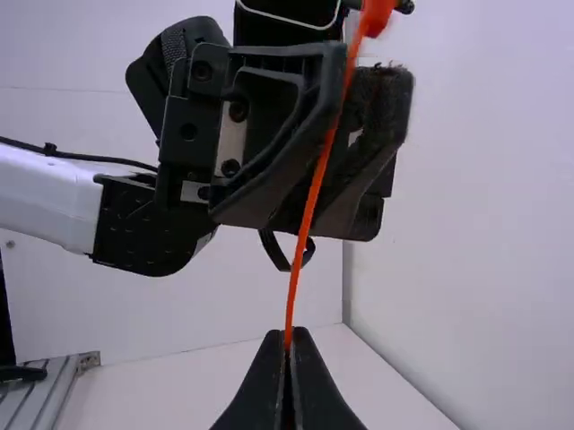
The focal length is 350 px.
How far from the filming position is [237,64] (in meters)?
0.131

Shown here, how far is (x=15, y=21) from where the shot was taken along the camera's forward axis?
65.2 centimetres

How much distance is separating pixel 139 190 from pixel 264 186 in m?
0.139

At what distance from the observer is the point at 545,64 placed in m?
0.469

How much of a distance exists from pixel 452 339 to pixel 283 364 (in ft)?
2.208

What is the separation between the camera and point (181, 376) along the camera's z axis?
75.4 centimetres

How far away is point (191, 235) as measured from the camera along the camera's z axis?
8.38 inches

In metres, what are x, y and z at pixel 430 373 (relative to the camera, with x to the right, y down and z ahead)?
(0.286, 0.308, 0.698)

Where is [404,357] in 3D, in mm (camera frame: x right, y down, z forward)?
(257, 306, 771)

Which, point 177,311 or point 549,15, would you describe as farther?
point 177,311

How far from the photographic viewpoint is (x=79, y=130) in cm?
70.9

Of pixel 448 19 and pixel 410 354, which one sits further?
pixel 410 354

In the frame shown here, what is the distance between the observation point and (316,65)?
8.2cm

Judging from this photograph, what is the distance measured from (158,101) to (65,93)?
24.53 inches

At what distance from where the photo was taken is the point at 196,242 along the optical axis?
214mm

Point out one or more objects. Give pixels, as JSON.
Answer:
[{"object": "strap", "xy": [309, 215]}]

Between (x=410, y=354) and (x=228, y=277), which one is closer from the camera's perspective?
(x=410, y=354)

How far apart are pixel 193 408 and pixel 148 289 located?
28.2 cm
